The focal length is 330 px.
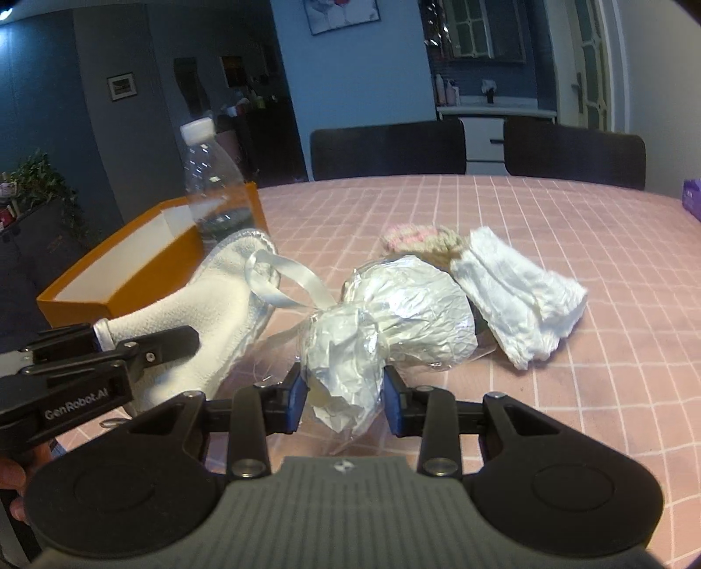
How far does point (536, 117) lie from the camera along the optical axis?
5.172 ft

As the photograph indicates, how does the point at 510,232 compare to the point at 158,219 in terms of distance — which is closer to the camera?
the point at 510,232

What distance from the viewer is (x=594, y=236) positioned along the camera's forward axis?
40.2cm

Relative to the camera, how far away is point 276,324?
0.359 m

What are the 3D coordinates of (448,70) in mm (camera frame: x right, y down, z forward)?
(750, -1672, 1945)

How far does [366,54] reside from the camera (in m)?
1.596

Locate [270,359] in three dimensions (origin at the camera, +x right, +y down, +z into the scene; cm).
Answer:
(-7.6, 6.4, 31.4)

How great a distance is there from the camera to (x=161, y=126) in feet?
7.010

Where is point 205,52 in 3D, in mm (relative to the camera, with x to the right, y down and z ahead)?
(-1415, -2409, 2361)

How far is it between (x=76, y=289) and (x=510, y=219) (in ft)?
2.222

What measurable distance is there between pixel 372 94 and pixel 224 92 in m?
1.961

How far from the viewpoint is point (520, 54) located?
1676 mm

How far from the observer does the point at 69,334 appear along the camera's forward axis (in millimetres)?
158

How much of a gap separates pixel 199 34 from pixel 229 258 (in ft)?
11.445

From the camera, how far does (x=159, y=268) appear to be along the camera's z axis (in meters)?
0.283

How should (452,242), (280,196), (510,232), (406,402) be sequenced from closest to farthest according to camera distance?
(406,402), (452,242), (510,232), (280,196)

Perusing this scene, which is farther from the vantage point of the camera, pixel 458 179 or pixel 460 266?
pixel 458 179

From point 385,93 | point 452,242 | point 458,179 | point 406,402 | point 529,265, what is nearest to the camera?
point 406,402

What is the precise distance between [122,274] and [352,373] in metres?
0.483

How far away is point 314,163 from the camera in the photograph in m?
0.852

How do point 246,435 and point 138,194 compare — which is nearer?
point 246,435

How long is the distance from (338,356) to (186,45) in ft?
11.205

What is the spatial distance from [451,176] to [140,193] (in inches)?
92.89
